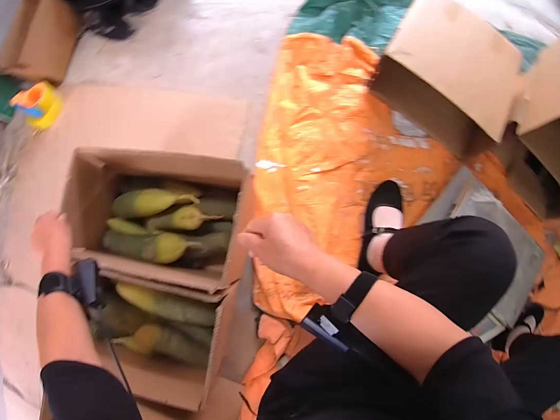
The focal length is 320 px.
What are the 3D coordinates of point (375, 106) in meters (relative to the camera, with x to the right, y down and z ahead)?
(0.260, -0.276, 0.803)

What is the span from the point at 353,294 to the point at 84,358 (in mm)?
307

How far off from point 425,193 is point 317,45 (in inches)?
19.64

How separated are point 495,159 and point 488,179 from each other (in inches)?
2.71

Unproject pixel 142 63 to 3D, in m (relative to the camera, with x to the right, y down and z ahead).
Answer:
(-0.416, -0.447, 0.833)

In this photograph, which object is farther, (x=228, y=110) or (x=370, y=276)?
(x=228, y=110)

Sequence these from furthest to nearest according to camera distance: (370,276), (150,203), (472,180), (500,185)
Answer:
(500,185)
(472,180)
(150,203)
(370,276)

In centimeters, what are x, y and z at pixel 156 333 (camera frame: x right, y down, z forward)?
(-24.6, 25.1, 57.4)

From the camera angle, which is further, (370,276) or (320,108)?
(320,108)

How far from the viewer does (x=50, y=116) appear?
0.800m

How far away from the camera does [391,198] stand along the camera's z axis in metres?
0.746

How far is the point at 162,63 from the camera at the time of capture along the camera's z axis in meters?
0.830

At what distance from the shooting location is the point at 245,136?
2.654 feet

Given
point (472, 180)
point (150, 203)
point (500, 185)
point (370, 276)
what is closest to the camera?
point (370, 276)

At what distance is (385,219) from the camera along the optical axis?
708 mm

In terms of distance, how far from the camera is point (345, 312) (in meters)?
0.333

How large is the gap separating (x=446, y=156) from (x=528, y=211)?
0.353 meters

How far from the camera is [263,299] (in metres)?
0.743

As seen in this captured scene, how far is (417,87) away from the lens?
78.0cm

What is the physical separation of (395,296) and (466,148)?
0.699 meters

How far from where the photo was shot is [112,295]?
59.7 centimetres

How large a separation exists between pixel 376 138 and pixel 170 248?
570 millimetres

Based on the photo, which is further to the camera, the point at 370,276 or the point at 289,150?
the point at 289,150
